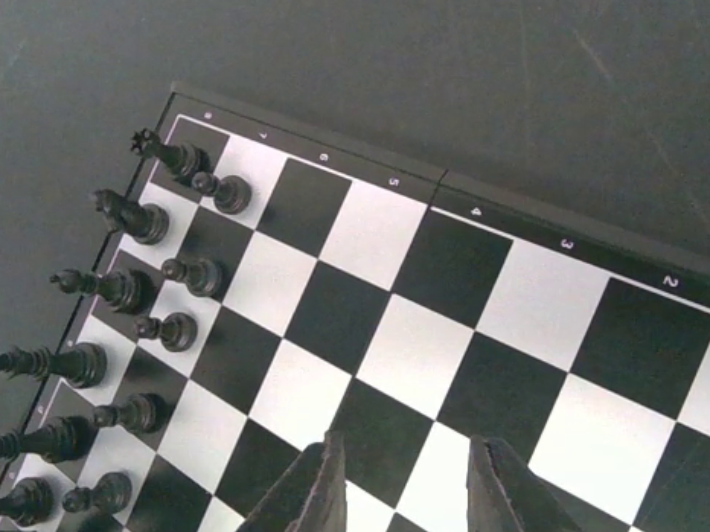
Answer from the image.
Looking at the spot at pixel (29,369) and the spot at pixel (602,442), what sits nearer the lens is the spot at pixel (602,442).
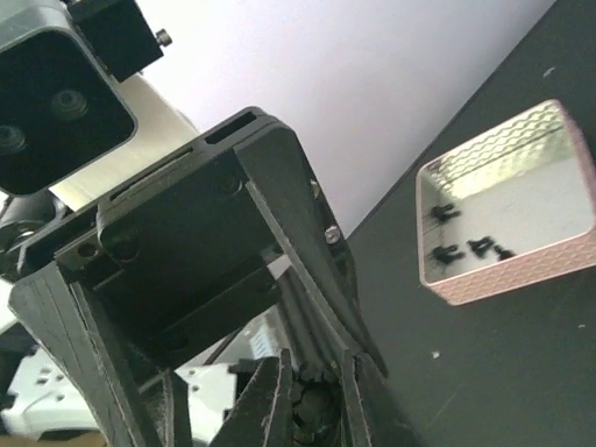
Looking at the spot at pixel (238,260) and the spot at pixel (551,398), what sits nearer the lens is the spot at pixel (238,260).
